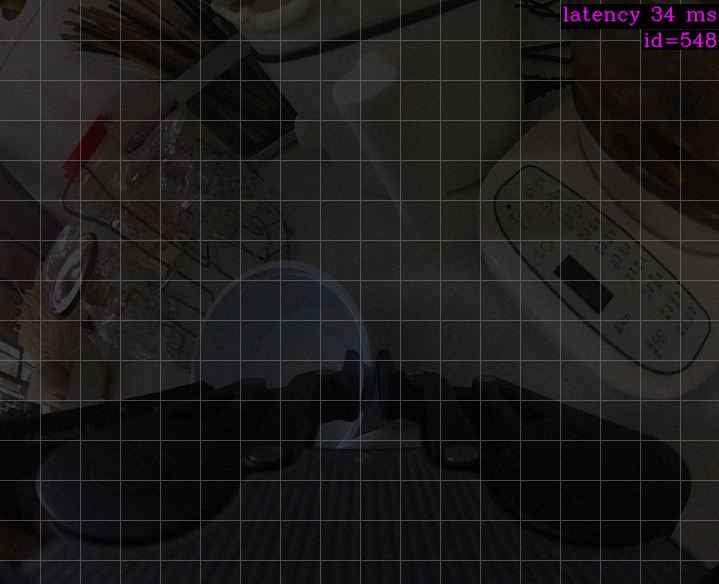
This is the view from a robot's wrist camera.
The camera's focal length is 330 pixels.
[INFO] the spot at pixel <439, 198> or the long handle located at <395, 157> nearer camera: The long handle located at <395, 157>.
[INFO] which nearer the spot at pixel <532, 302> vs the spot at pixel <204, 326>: The spot at pixel <532, 302>.
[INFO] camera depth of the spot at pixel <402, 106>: 10.3 cm.
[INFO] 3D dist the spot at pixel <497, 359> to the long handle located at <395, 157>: 11.8 cm.
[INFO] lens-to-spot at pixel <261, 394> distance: 8.7 cm.
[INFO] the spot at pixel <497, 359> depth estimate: 16.8 cm.
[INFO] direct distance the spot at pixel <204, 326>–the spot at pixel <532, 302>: 17.3 cm.
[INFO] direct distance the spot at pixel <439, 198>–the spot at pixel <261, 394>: 11.3 cm.
